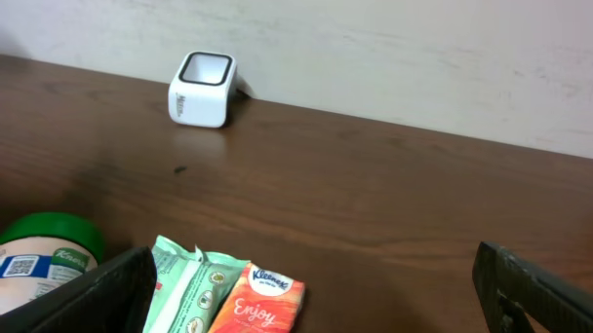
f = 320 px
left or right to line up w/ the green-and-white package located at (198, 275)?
Left
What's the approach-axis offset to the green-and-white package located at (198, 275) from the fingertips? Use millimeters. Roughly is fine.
~104 millimetres
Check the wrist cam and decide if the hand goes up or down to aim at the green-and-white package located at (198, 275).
Down
